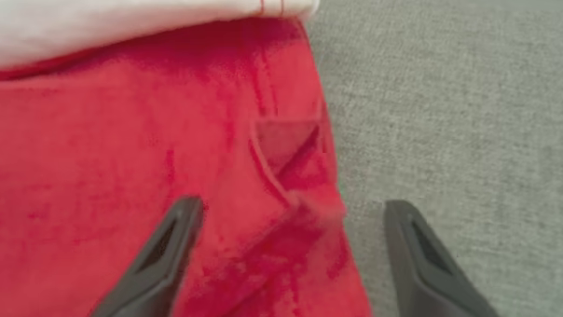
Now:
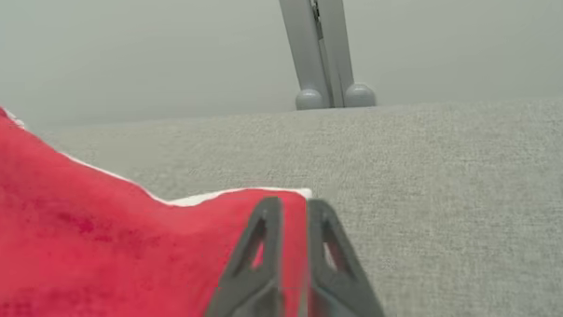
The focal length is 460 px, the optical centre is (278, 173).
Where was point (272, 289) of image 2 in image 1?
on the gripper
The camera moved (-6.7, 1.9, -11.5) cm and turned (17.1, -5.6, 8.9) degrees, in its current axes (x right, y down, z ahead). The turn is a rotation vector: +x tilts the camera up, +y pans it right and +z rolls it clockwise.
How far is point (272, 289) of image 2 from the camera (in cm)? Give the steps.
Match in image 1: it moves with the camera, so can't triangulate
Depth ≈ 7.8 cm
